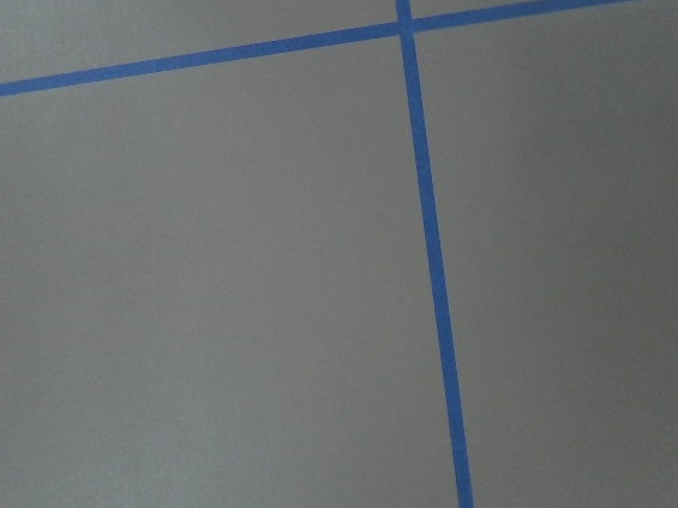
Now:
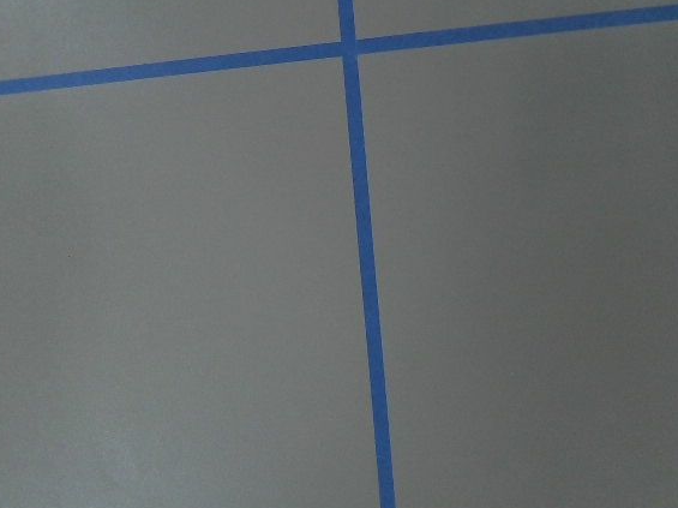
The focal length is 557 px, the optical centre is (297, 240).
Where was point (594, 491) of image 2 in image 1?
[656, 435]
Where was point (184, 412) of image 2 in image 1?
[259, 374]
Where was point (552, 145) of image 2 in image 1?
[600, 109]
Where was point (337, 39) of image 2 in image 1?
[394, 19]
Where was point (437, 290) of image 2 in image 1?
[497, 248]
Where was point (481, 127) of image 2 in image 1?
[532, 95]
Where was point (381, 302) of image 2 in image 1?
[444, 262]
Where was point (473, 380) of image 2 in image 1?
[535, 333]
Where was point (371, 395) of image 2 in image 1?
[438, 351]
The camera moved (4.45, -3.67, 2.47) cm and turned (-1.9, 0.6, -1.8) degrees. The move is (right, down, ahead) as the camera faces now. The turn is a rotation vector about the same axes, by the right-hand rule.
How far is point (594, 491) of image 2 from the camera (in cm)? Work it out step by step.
Match in image 1: (656, 435)
Lens distortion: small
Without the rotation = (656, 435) rotated by (1.9, -0.6, 1.8) degrees = (638, 424)
Parallax in y = 424 - 491 = -67 px
Pixels from centre = 424 - 240 = 184 px
Depth = (focal length * move down - pixels from centre * move ahead) / parallax = (557 * (-3.67) - 184 * 2.47) / (-67) = (-2044.19 - 454.48) / (-67) = -2498.67 / (-67) = 37.3 cm
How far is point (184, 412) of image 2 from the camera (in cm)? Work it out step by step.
Match in image 1: (259, 374)
Lens distortion: small
Without the rotation = (259, 374) rotated by (1.9, -0.6, 1.8) degrees = (250, 353)
Parallax in x = 250 - 184 = 66 px
Pixels from centre = 250 - 297 = -47 px
Depth = (focal length * move right - pixels from centre * move ahead) / parallax = (557 * 4.45 - (-47) * 2.47) / 66 = (2478.65 - (-116.09)) / 66 = 2594.74 / 66 = 39.3 cm
